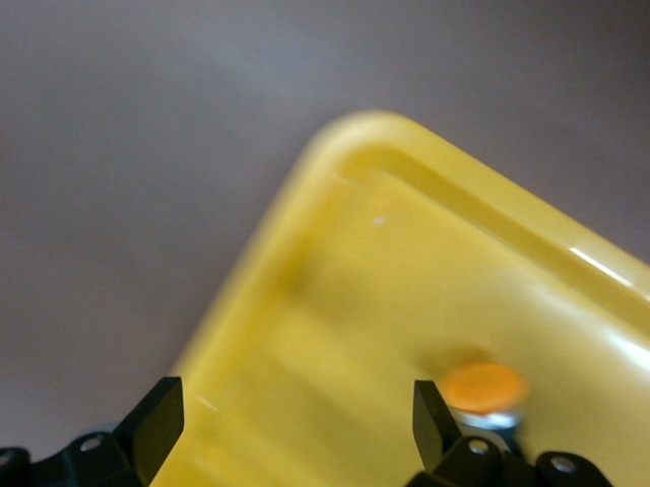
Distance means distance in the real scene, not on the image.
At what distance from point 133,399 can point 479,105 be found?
0.267 meters

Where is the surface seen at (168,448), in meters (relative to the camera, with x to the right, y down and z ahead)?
(-0.055, 0.071, 0.136)

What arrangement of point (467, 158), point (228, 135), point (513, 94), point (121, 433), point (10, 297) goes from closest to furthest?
1. point (121, 433)
2. point (467, 158)
3. point (513, 94)
4. point (228, 135)
5. point (10, 297)

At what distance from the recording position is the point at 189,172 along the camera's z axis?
0.226 m

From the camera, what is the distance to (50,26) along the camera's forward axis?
8.98 inches

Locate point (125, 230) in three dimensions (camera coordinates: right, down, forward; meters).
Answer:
(-0.122, -0.009, 0.236)

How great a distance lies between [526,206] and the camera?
175 millimetres

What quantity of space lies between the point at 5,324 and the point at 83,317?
0.059m

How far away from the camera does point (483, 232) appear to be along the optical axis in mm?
202

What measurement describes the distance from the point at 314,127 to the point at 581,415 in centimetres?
21.0

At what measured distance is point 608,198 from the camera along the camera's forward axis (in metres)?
0.195

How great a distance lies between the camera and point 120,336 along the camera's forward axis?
24.5 cm

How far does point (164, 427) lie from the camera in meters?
0.132

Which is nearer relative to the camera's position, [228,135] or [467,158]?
[467,158]

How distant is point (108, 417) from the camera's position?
0.828 feet

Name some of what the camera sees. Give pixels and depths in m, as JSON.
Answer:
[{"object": "yellow tray", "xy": [335, 162], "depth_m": 0.187}, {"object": "yellow-capped button", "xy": [485, 390], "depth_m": 0.187}]

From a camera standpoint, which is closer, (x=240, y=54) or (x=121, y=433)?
(x=121, y=433)

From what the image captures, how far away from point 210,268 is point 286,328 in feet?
0.186
